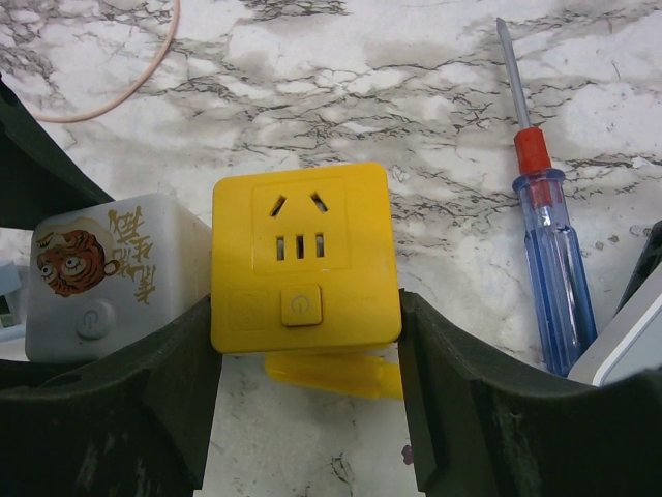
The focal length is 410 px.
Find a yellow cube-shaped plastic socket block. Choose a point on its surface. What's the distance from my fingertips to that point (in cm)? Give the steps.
Where the fingertips would meet: pixel (318, 304), depth ≈ 14.9 cm
Yellow cube-shaped plastic socket block: pixel (304, 276), depth ≈ 12.5 cm
Forward = object depth - fingertip depth = 12.5 - 14.9 = -2.4 cm
Right of the fingertips ≈ -0.3 cm
Down from the fingertips ≈ -1.2 cm
Straight-line distance = √(forward² + right² + down²) = √((-2.4)² + (-0.3)² + (-1.2)²) = 2.7 cm
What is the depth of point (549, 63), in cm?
22.9
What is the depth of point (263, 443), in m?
0.198
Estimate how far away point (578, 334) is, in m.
0.174
